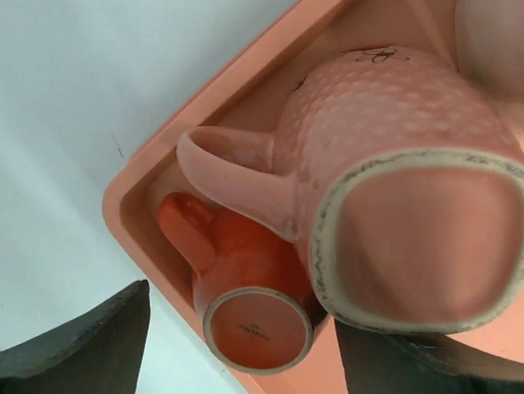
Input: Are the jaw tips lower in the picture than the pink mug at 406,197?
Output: yes
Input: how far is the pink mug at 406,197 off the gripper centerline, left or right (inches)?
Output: 1.2 inches to the right
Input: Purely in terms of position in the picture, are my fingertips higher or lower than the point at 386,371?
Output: higher
